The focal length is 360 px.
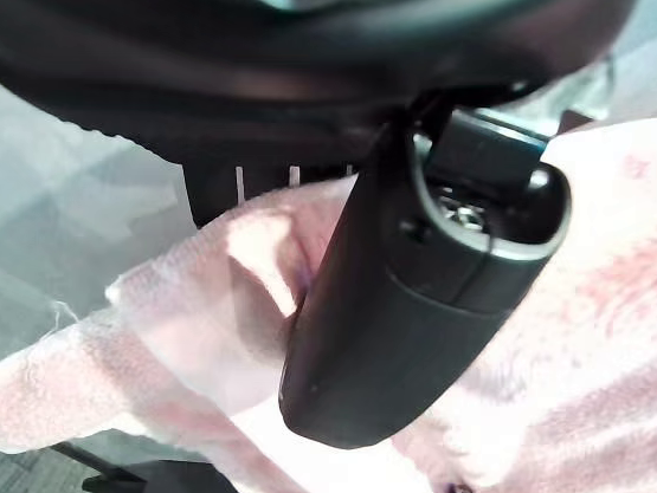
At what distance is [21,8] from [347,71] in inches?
1.53

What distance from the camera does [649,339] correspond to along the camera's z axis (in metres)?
0.107

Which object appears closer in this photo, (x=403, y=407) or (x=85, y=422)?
(x=403, y=407)

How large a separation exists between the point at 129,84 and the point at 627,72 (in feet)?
0.496

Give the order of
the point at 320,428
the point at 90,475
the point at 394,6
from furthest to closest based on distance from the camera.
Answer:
the point at 90,475
the point at 320,428
the point at 394,6

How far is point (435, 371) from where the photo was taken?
0.212 feet

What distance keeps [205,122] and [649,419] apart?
0.166 meters

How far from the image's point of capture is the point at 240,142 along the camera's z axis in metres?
0.061

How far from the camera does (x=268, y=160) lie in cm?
6.9

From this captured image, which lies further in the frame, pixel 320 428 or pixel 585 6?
pixel 320 428

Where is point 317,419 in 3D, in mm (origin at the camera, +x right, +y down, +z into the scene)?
(-3, 41, 83)

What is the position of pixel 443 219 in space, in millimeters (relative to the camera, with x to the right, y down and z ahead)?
(15, -4, 49)

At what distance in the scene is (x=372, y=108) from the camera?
52 millimetres

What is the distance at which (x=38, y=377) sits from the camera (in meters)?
0.148

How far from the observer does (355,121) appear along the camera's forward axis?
55 millimetres

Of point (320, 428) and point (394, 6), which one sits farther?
point (320, 428)

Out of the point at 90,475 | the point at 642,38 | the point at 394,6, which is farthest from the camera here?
the point at 90,475

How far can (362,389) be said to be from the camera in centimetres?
7.1

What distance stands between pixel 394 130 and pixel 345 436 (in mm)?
71

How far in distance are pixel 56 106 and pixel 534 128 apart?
7.0cm

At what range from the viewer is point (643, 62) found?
4.78 inches

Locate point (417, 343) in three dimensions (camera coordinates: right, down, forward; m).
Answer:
(0.015, 0.017, 0.061)

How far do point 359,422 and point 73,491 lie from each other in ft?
3.290
